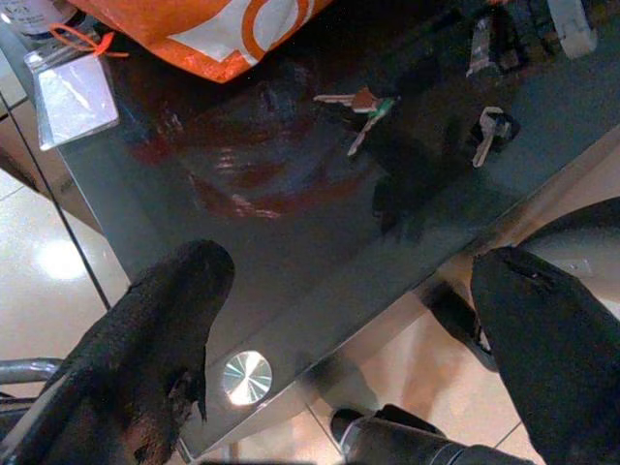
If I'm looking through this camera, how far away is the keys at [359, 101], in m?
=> About 0.302 m.
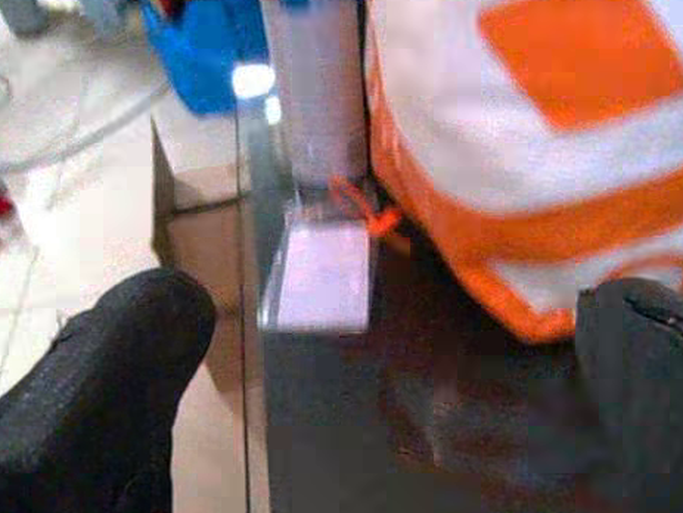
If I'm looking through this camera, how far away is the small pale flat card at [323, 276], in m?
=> About 0.379 m.
